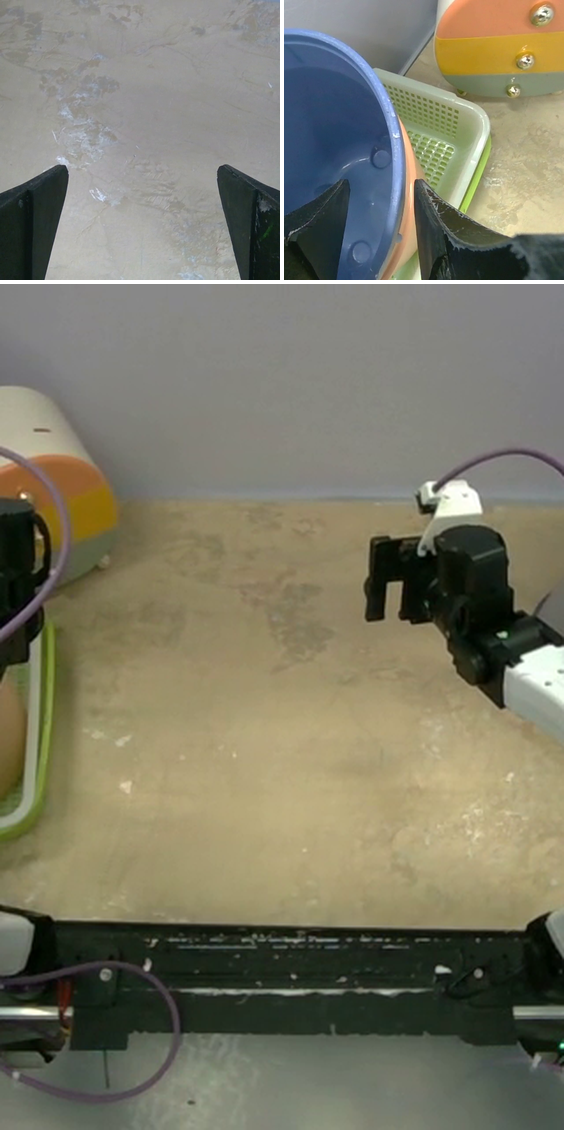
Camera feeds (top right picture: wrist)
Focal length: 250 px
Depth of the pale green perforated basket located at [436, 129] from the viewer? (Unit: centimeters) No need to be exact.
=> I'd say 44 centimeters.
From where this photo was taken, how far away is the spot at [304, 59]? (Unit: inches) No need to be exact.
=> It's 8 inches away.
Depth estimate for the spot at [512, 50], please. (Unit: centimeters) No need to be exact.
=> It's 33 centimeters away.
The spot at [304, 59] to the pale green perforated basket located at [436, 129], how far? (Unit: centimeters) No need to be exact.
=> About 27 centimeters.
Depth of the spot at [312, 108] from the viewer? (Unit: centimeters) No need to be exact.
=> 25 centimeters from the camera.
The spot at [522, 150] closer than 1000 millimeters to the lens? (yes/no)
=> yes
